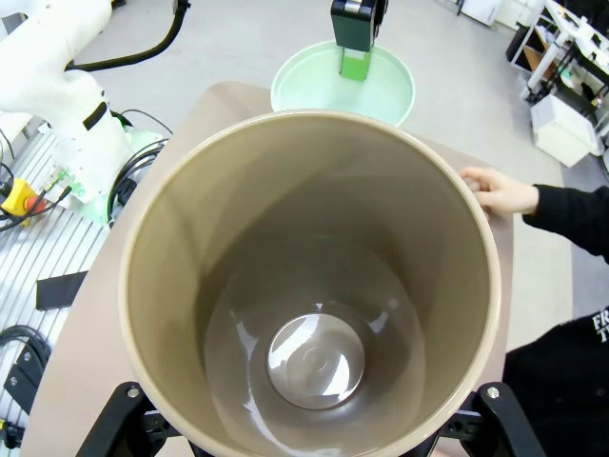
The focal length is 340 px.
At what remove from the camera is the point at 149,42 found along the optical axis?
78.94 inches

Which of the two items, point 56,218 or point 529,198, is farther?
point 56,218

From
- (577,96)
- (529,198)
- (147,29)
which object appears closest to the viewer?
(529,198)

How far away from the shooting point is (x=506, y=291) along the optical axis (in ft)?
1.538

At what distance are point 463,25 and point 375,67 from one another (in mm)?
3357

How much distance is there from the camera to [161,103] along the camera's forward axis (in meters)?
1.753

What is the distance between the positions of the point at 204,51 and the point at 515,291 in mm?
2312

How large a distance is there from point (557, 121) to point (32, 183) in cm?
253.7

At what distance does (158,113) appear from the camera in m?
1.719

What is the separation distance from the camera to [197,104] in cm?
56.8

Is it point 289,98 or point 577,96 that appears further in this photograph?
point 577,96

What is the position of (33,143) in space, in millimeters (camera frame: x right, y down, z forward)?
(-705, -246, 668)

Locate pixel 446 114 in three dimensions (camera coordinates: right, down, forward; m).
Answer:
(0.872, -0.773, 1.945)

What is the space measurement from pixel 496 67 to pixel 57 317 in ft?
10.429

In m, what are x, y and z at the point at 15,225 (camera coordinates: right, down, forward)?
(-0.608, -0.028, 0.537)

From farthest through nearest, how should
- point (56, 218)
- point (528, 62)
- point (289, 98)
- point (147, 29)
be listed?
point (528, 62) → point (147, 29) → point (56, 218) → point (289, 98)

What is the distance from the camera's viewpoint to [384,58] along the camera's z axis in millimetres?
258

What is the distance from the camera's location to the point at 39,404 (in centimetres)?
32.4

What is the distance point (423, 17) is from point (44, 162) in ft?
10.223

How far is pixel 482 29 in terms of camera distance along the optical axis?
268.0cm

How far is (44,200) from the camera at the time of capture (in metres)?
0.565

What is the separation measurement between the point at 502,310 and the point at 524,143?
6.719ft

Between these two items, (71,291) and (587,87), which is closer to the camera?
(71,291)
